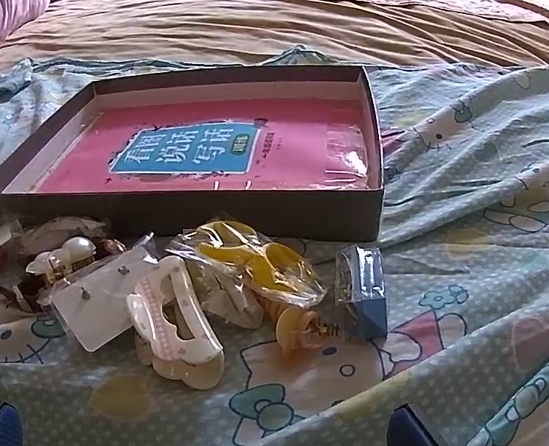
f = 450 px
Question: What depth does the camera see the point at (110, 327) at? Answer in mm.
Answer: 224

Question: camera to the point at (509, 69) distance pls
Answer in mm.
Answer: 513

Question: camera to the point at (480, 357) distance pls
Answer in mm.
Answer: 195

